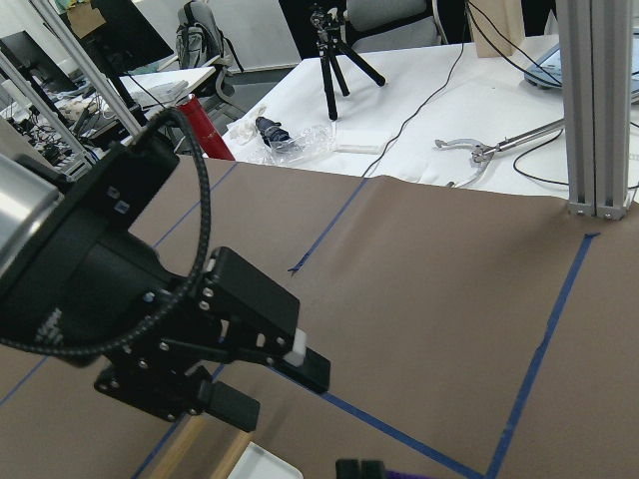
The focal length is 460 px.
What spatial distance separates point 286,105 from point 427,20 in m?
1.226

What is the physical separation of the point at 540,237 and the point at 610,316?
14.8cm

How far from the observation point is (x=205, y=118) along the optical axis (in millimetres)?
1292

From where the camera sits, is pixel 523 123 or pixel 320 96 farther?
pixel 320 96

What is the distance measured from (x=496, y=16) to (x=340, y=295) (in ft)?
2.850

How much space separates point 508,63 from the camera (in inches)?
46.14

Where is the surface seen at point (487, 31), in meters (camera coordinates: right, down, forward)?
(0.426, -0.528, 1.177)

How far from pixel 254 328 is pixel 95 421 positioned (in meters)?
0.584

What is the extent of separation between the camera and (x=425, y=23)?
7.592 feet

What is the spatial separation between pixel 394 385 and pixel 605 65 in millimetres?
425

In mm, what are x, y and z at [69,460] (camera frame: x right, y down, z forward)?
(-380, 337, 695)

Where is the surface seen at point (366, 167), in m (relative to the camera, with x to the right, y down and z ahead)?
(0.110, -0.169, 1.100)

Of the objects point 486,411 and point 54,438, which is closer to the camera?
point 486,411

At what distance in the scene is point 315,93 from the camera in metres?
1.502

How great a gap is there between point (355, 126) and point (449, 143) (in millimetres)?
309

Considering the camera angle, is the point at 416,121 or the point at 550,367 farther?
the point at 416,121

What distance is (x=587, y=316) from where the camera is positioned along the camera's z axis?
1.745 ft

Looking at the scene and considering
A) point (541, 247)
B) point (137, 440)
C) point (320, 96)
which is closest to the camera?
point (541, 247)

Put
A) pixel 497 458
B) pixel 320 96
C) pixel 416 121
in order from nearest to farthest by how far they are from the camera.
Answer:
1. pixel 497 458
2. pixel 416 121
3. pixel 320 96

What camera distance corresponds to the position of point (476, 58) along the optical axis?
125.0 centimetres

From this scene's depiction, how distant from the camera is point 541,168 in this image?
0.873m

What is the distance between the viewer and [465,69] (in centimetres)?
123.4

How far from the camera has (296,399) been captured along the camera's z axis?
0.610 m
